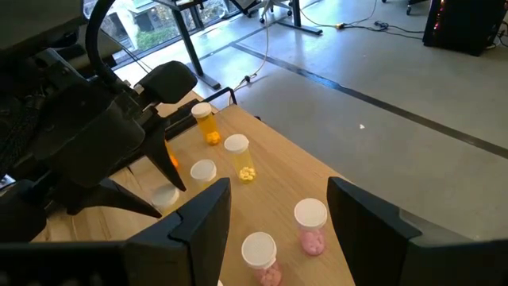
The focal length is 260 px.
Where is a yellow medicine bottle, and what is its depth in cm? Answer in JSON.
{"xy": [202, 110], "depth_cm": 34.7}
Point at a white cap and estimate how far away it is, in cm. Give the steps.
Position in the image: (258, 245)
Edge pixels: (259, 232), (259, 268)
Size in the image = 268 - 232 = 36 px
Physical size ~ 2.6 cm
Depth = focal length * physical size / size in the image = 260 * 2.6 / 36 = 18.8 cm
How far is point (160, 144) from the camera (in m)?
0.26
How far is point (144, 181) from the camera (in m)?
0.35
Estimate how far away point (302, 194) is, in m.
0.29
